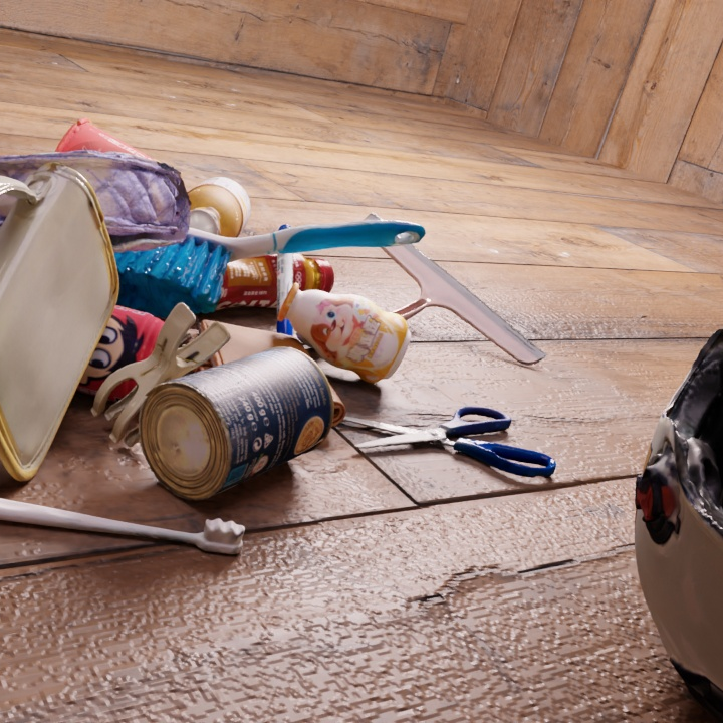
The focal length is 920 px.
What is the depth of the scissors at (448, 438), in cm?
70.4
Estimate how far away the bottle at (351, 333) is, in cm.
77.7
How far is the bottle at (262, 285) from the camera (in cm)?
88.3
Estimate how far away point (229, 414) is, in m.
0.547
